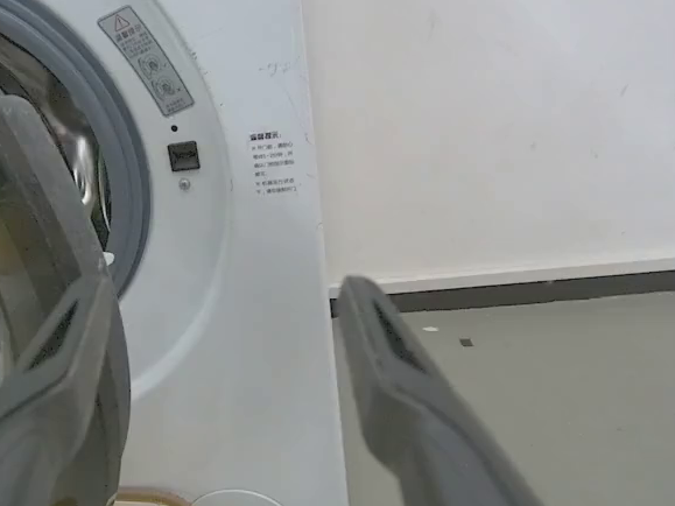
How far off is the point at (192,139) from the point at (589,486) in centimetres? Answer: 62.2cm
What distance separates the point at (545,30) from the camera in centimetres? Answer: 87.9cm
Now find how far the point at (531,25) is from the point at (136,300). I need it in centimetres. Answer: 69.5cm
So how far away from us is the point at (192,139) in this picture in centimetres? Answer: 41.4cm
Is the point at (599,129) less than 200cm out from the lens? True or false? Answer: True
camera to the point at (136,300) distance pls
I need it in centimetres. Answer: 47.0cm
